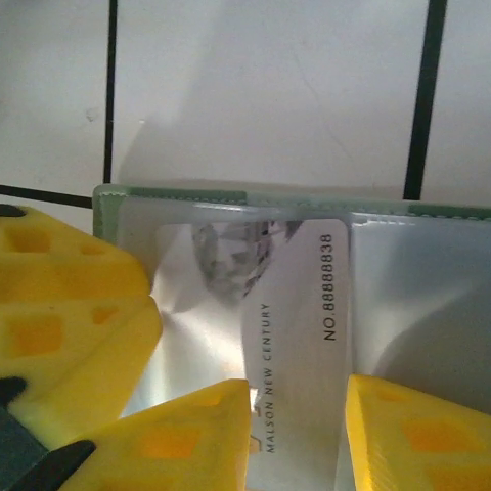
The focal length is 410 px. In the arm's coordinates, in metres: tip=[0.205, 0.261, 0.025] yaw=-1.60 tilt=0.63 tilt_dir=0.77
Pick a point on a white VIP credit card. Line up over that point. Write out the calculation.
White VIP credit card: at (276, 275)
Spot straight below the gripper: (306, 391)
Error right in the picture ≈ -0.008 m
Error up in the picture ≈ 0.028 m
Picture right, in the arm's axes = (cos(yaw), sin(yaw)) = (cos(-1.60), sin(-1.60)) = (-0.029, -1.000)
Picture up, in the arm's axes = (-sin(yaw), cos(yaw)) = (1.000, -0.029)
Move = error right × picture right + error up × picture up = -0.008 × (-0.029, -1.000) + 0.028 × (1.000, -0.029) = (0.028, 0.007) m
New position = tip + move = (0.205, 0.261) + (0.028, 0.007) = (0.233, 0.268) m
Length of the move = √(0.028² + 0.007²) = 0.029 m
Lined up before the move (within 0.02 m)? 0.029 ≥ 0.02, so no
